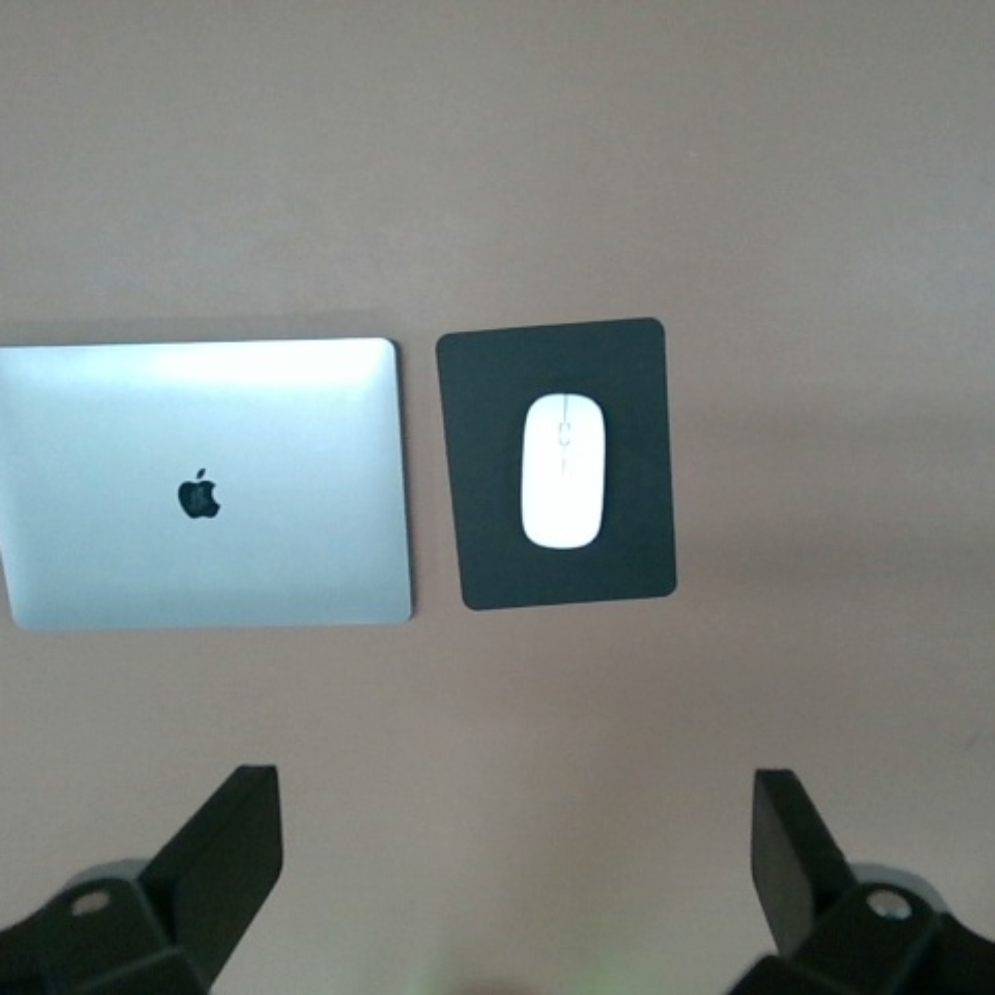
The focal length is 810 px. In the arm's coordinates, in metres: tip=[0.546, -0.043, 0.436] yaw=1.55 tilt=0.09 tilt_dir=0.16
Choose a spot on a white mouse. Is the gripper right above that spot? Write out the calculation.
White mouse: pixel (562, 492)
Spot straight below the gripper: (542, 492)
Offset right in the image ≈ 0.015 m
Offset up in the image ≈ -0.001 m
Image right, in the arm's axes = (cos(yaw), sin(yaw)) = (cos(1.55), sin(1.55)) = (0.021, 1.000)
Image up, in the arm's axes = (-sin(yaw), cos(yaw)) = (-1.000, 0.021)
Move = offset right × image right + offset up × image up = 0.015 × (0.021, 1.000) + (-0.001) × (-1.000, 0.021) = (0.001, 0.015) m
New position = tip + move = (0.546, -0.043) + (0.001, 0.015) = (0.547, -0.028) m
Distance to move = √(0.001² + 0.015²) = 0.015 m
Lined up (within 0.02 m)? 0.015 < 0.02, so yes
